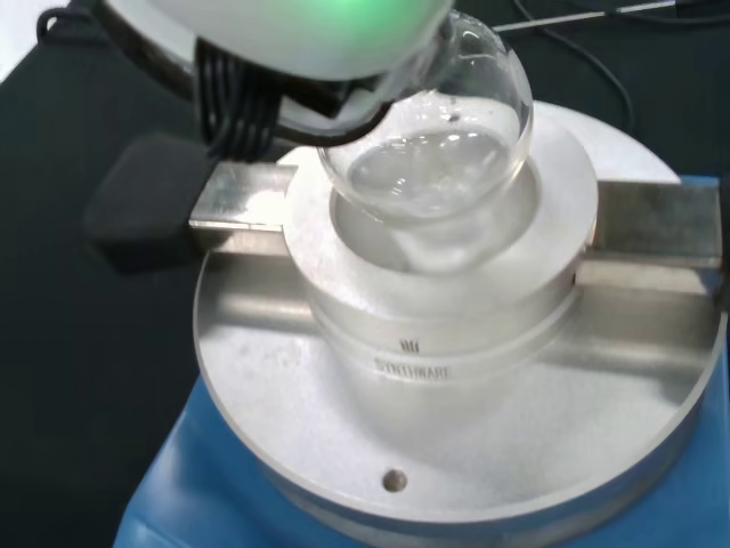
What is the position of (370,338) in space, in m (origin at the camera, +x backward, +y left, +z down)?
(-0.173, 0.000, 0.016)

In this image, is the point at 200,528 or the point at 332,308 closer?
the point at 332,308

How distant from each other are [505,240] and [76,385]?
0.684ft

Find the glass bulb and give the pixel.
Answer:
(439, 150)

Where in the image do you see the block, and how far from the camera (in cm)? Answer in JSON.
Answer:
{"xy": [456, 331], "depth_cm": 16.4}

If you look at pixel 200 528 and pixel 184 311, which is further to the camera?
pixel 184 311

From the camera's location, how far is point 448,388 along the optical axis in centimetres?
17.7

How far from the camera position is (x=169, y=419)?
27.8 centimetres

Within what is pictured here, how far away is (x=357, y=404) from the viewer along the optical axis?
0.583 ft

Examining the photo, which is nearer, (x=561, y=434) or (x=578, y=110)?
(x=561, y=434)

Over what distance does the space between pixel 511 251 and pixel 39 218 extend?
0.282 m

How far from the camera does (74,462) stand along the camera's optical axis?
27.2 centimetres

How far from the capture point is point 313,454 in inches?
6.74

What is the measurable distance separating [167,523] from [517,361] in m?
0.110

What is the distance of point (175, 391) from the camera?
0.286 meters

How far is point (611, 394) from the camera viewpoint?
0.170 meters

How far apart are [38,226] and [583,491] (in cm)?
30.2

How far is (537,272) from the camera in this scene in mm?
162

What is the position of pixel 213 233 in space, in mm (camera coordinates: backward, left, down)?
(-193, 43, -12)
